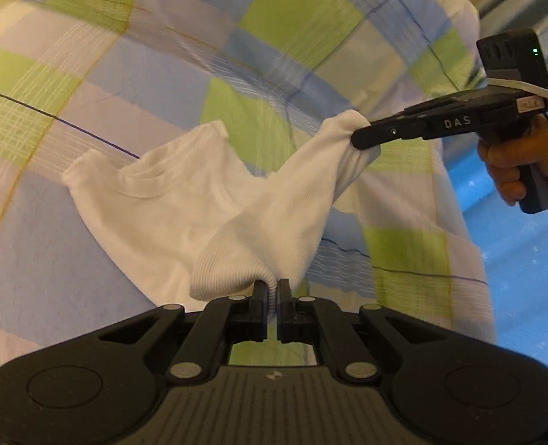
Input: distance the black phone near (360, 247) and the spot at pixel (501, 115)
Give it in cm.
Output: This image doesn't seem to have a black phone in it.
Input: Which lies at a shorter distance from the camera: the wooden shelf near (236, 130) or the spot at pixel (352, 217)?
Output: I don't see the wooden shelf anywhere in the frame.
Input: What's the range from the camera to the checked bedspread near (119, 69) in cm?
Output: The checked bedspread near (119, 69) lies at roughly 32.5 cm from the camera.
